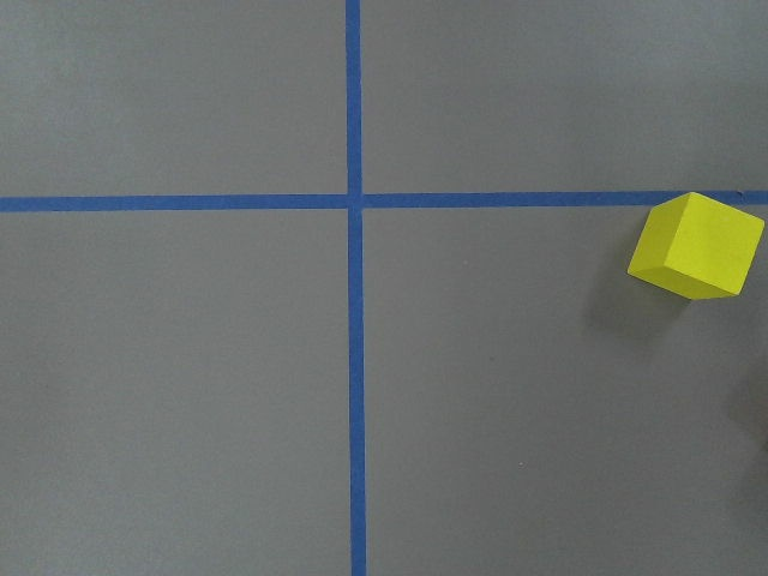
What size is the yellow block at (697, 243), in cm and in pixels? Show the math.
True span ≈ 6.4 cm
Edge pixels: (678, 293), (715, 200)
Span in the image = √((715 - 678)² + (293 - 200)²) = 100 px
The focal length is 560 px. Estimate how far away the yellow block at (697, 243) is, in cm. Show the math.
Depth = focal length × true span / span in the image = 560 × 6.4 / 100 = 35.8 cm
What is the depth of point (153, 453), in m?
0.371
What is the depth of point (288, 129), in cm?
38.2
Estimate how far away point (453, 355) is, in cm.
37.7
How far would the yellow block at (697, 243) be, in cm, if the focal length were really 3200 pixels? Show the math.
Depth = focal length × true span / span in the image = 3200 × 6.4 / 100 = 204.8 cm
